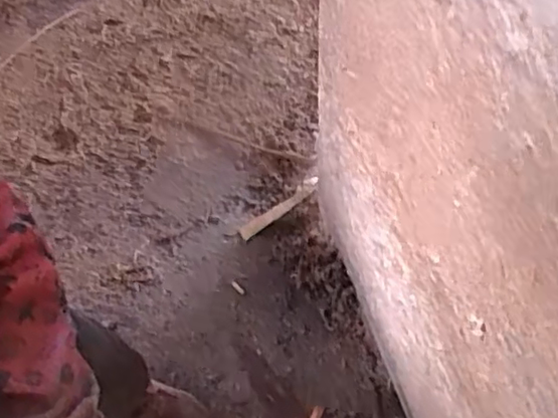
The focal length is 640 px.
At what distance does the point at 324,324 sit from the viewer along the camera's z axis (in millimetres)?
1348

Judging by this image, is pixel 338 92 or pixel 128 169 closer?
pixel 338 92

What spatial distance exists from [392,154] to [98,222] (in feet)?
3.181

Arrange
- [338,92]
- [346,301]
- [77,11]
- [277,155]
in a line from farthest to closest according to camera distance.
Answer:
[77,11], [277,155], [346,301], [338,92]

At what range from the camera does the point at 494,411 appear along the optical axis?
2.164ft

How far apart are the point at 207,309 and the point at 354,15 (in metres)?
0.880

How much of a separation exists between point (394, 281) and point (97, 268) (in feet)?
2.564

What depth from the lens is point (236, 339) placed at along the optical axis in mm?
1372

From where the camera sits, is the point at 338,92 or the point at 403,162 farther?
the point at 338,92

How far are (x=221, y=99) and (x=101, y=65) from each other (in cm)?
32.9

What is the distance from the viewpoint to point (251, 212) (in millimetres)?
1457

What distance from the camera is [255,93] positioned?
5.154ft

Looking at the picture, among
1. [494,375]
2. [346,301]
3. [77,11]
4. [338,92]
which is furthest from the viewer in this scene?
[77,11]

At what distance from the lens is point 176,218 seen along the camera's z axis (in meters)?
1.473

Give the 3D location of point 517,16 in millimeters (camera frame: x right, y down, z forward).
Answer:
(136, -110, 365)

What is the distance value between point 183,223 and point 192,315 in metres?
0.214

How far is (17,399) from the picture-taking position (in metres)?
0.423

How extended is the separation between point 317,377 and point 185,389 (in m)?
0.278

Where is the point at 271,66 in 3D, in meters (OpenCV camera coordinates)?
(-0.017, -0.353, 1.582)

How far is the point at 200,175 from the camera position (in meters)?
1.513

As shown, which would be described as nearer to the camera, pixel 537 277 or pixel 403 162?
pixel 537 277

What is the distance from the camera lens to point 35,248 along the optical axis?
47.0 centimetres

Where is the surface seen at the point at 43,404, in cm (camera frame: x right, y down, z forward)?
(-15.9, 13.2, 43.2)
